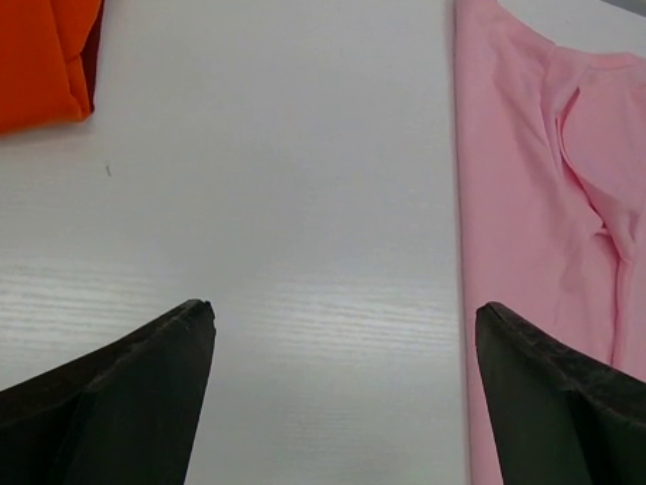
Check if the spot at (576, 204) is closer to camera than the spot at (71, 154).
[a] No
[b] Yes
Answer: a
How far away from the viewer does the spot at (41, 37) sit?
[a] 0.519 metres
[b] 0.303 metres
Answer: b
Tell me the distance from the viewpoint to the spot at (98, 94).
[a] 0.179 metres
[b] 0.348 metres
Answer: b
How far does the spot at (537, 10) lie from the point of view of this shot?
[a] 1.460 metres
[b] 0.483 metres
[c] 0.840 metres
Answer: b
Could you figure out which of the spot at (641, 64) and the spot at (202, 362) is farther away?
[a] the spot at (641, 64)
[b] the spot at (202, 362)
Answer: a
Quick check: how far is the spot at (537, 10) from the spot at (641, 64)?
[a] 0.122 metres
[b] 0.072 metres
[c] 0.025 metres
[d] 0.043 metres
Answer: a
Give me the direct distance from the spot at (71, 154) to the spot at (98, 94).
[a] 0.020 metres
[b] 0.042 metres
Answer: b
